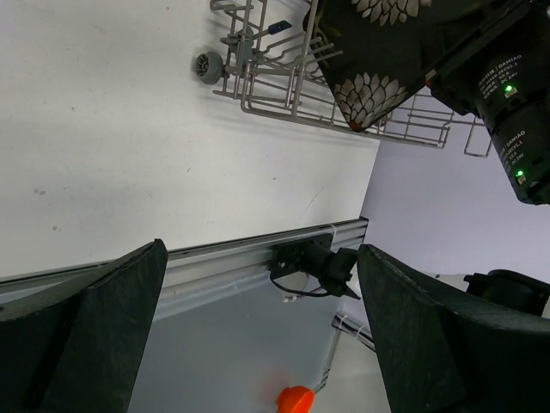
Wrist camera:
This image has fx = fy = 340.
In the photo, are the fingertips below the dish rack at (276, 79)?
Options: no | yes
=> yes
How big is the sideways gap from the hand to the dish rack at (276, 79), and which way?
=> Right by 0.2 inches
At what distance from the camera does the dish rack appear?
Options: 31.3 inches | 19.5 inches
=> 19.5 inches
